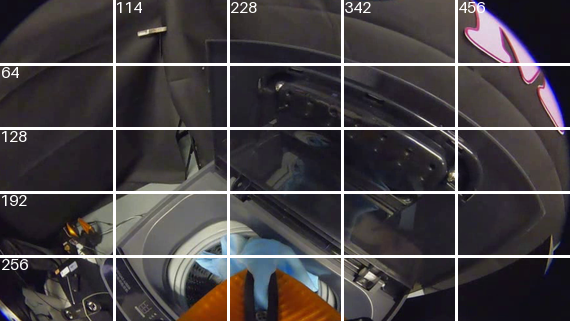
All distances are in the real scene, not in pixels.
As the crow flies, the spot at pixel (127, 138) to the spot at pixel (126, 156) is 13.0 centimeters.
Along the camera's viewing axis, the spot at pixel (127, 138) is 83.8 centimeters out.
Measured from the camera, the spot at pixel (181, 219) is 27.8 centimeters away.
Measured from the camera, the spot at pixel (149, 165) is 106.1 centimeters away.
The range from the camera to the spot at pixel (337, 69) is 12.7 centimeters.
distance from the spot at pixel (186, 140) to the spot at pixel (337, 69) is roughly 121.7 centimeters
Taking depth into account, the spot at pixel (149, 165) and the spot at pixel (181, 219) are 100.7 centimeters apart.
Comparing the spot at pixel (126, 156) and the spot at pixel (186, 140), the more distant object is the spot at pixel (186, 140).
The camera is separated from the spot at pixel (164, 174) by 117.4 centimeters.
